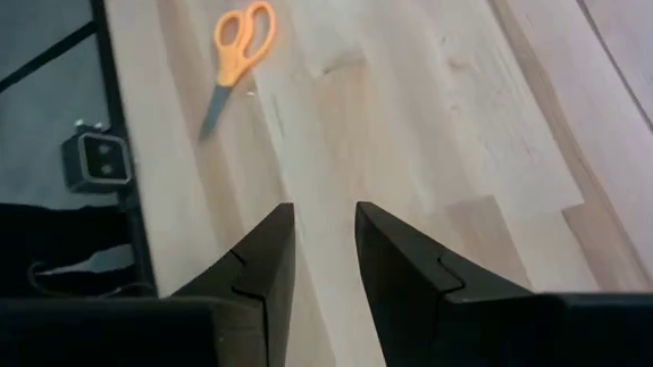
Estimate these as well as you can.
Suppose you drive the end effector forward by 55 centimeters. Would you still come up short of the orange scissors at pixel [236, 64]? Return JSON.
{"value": false}
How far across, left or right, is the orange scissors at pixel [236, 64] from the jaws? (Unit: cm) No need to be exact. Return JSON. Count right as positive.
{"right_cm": -6}
